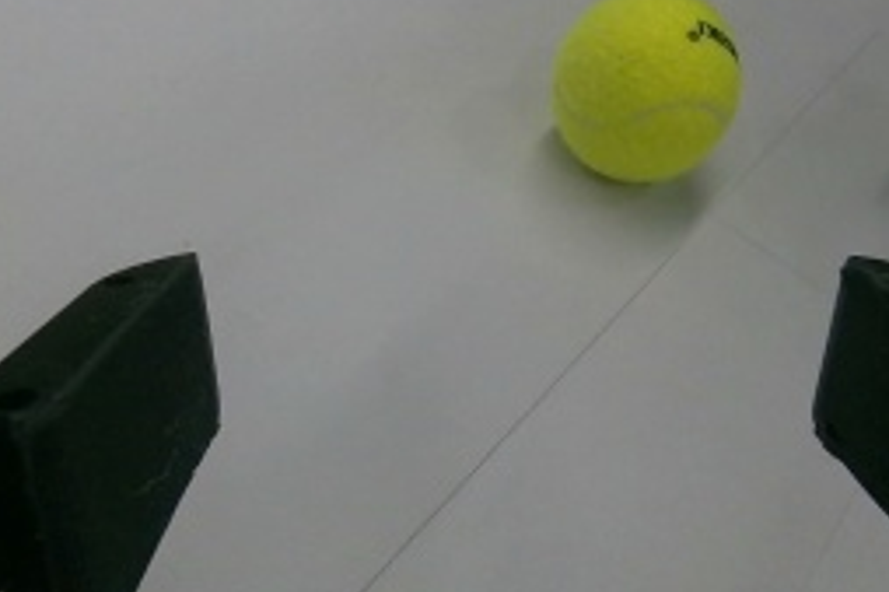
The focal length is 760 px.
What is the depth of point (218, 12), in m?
0.310
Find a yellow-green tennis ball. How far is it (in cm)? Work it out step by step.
Position in the image: (645, 92)
Edges: (554, 84), (740, 84)
Apparent size = 740 - 554 = 186 px
Physical size: about 6.2 cm
Distance from the camera = focal length * physical size / apparent size = 760 * 6.2 / 186 = 25.3 cm
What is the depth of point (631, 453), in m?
0.229
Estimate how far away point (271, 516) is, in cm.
19.9
